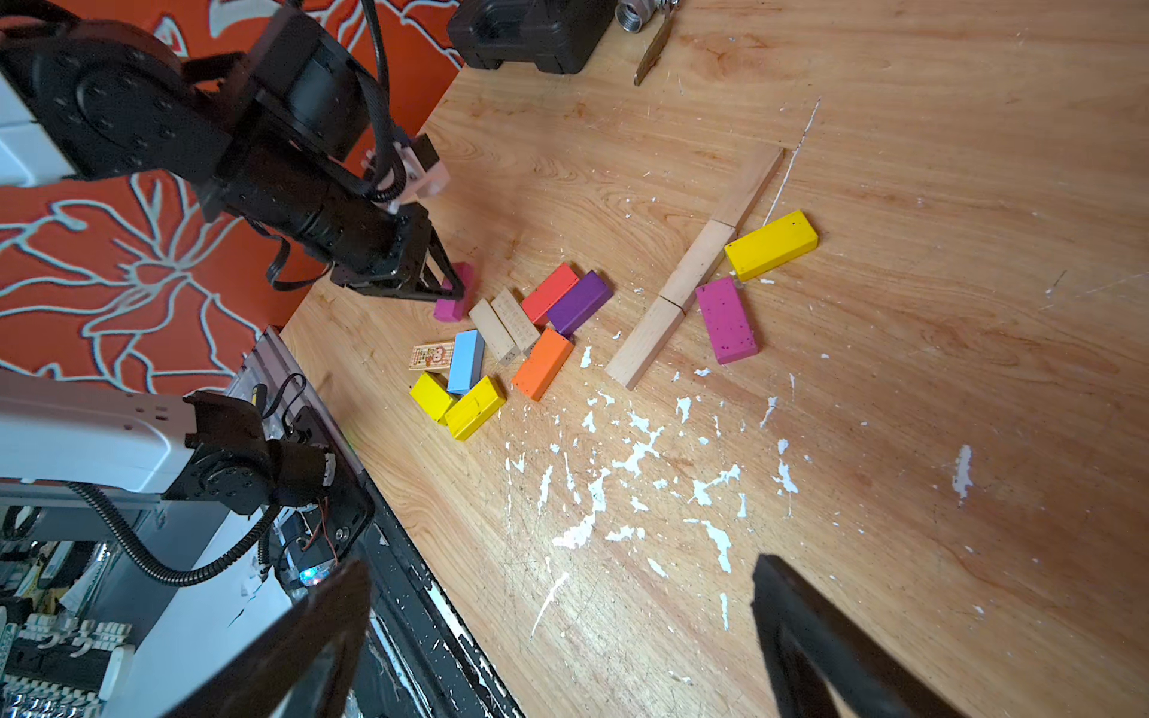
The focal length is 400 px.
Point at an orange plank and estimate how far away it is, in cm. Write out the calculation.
Position in the image: (543, 363)
Endpoints: (523, 394), (562, 335)
Apparent span = √((562 − 523)² + (394 − 335)²) = 71 px
Actual span ≈ 6.2 cm
Distance = focal length × actual span ÷ apparent span = 400 × 6.2 ÷ 71 = 34.9 cm
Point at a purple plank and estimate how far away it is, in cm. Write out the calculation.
Position in the image: (578, 303)
Endpoints: (554, 329), (603, 280)
Apparent span = √((603 − 554)² + (329 − 280)²) = 69 px
Actual span ≈ 6.2 cm
Distance = focal length × actual span ÷ apparent span = 400 × 6.2 ÷ 69 = 35.9 cm
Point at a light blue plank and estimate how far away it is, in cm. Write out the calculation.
Position in the image: (465, 363)
Endpoints: (462, 394), (470, 330)
Apparent span = √((470 − 462)² + (394 − 330)²) = 64 px
Actual span ≈ 6.3 cm
Distance = focal length × actual span ÷ apparent span = 400 × 6.3 ÷ 64 = 39.4 cm
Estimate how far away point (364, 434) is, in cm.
46.3
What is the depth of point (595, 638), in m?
0.29
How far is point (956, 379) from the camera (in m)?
0.25
